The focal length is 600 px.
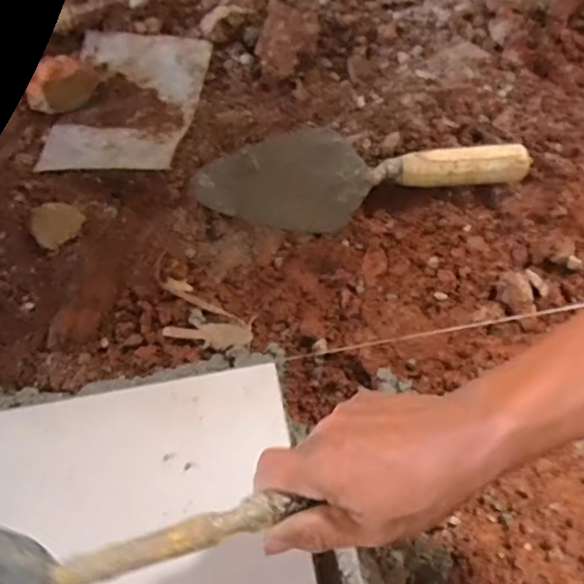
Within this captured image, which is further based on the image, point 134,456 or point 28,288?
point 28,288

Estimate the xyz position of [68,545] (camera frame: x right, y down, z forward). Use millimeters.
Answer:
(-145, 164, 384)

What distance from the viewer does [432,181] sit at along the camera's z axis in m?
0.536

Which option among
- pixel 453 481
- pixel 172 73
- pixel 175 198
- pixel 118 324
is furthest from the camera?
pixel 172 73

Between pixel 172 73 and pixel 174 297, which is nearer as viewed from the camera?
pixel 174 297

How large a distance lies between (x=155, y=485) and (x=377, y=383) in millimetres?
184

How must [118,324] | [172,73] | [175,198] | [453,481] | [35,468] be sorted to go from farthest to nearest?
[172,73], [175,198], [118,324], [35,468], [453,481]

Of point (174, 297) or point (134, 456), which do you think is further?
point (174, 297)

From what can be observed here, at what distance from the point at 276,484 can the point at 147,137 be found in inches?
15.12

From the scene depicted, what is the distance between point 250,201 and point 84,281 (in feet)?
0.532

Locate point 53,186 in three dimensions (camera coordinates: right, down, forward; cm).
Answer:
(-22.0, -9.7, 54.8)

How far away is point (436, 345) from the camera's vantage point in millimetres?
501

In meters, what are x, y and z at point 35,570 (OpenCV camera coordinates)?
(-0.108, 0.117, 0.250)

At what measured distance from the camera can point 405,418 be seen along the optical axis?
31.3 cm

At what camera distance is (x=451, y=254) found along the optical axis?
529 mm

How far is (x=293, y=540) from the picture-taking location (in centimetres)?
30.4

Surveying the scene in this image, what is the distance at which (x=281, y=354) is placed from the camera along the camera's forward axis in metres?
0.471

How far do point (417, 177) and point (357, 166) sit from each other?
59 mm

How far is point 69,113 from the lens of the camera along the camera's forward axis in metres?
0.603

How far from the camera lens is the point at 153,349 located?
48.4 centimetres

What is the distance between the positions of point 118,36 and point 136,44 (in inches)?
0.80

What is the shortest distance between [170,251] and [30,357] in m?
0.144

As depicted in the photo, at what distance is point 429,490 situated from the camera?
295 mm
